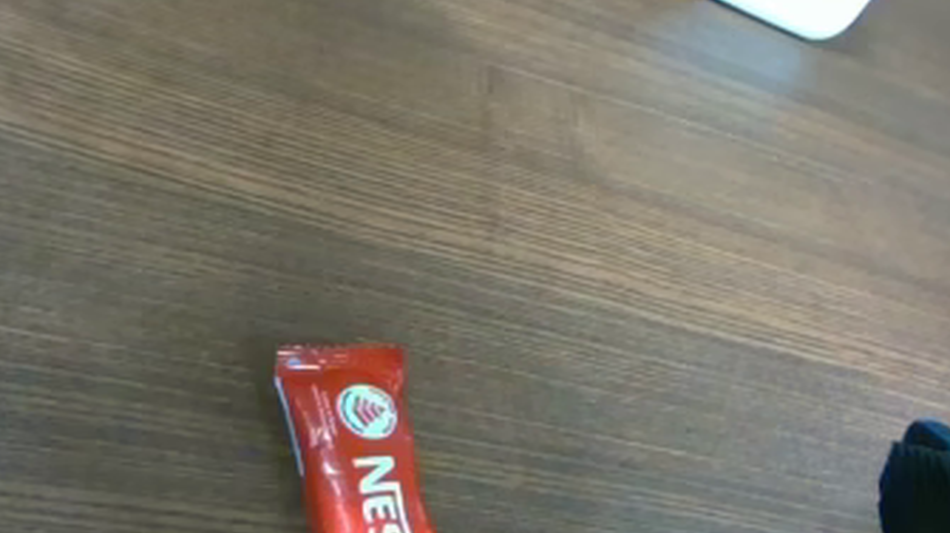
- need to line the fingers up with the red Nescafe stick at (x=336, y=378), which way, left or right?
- left
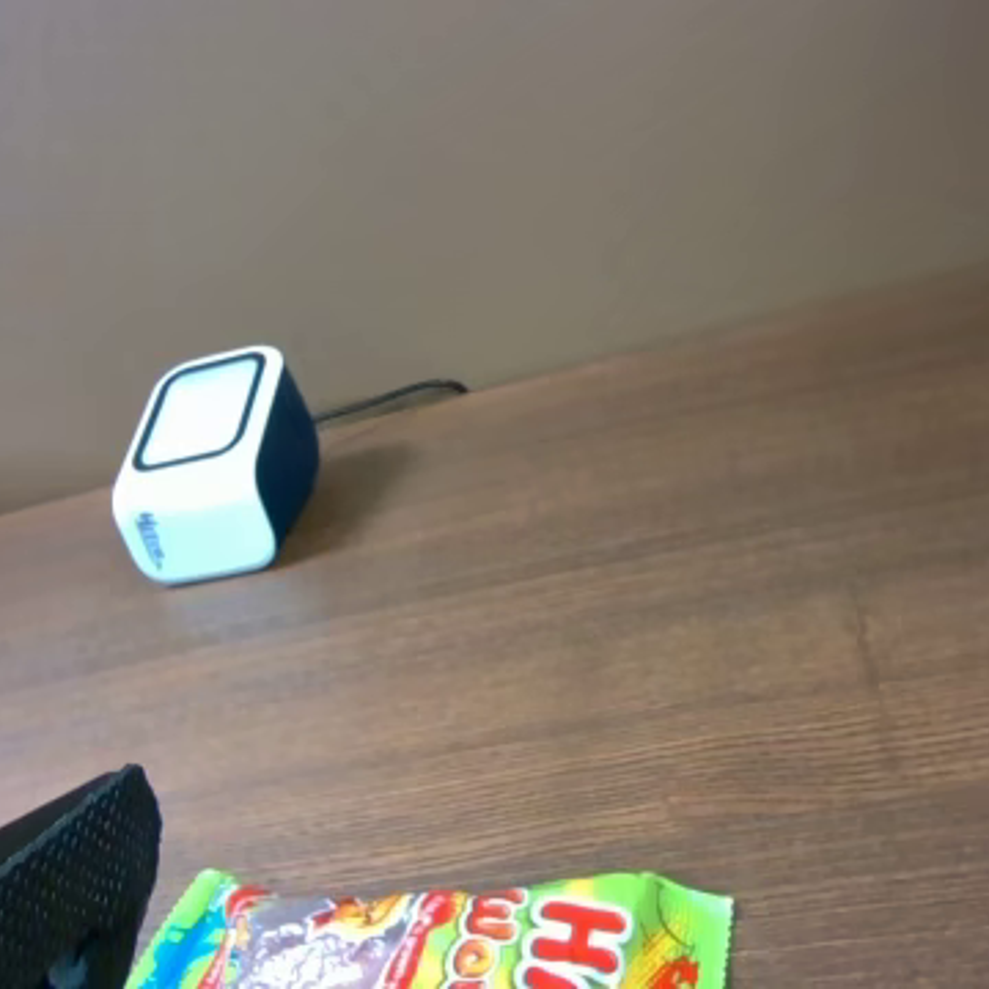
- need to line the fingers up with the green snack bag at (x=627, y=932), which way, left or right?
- right
